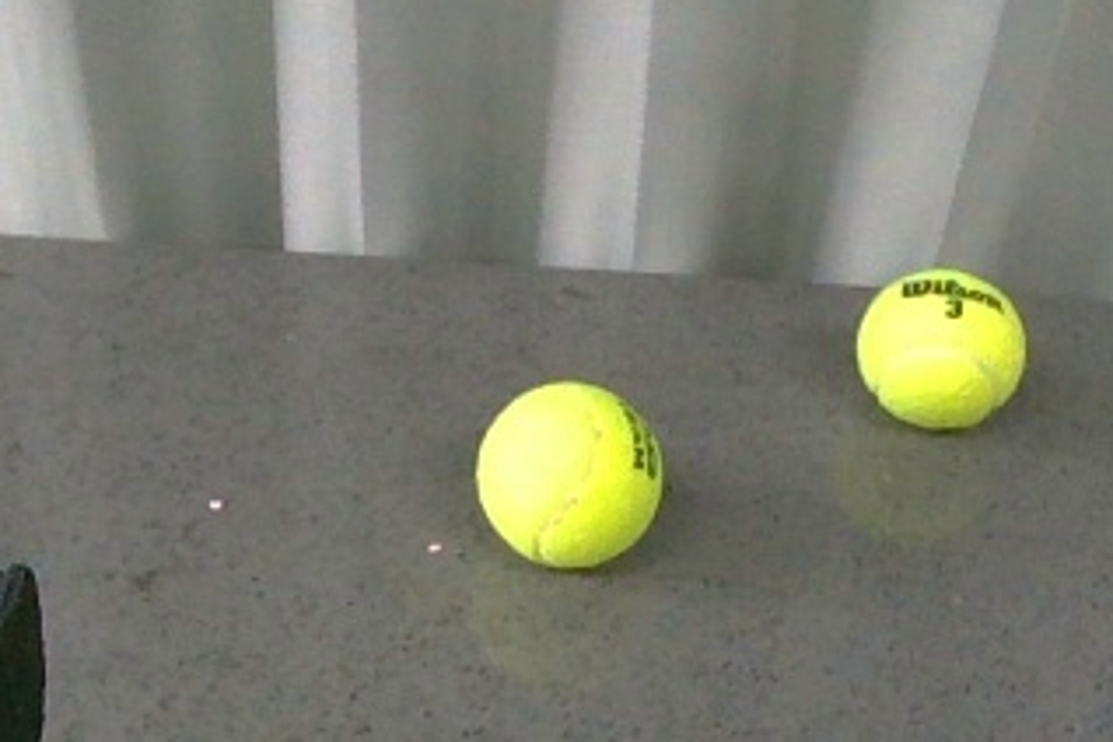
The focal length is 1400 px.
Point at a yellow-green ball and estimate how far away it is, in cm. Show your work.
Location: (939, 334)
Opposite edges: (859, 348), (1023, 348)
Size in the image = 1023 − 859 = 164 px
True size ≈ 6.6 cm
Depth = focal length × true size / size in the image = 1400 × 6.6 / 164 = 56.3 cm
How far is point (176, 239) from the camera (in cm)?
73.9
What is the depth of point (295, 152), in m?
0.697
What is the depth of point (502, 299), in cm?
68.2
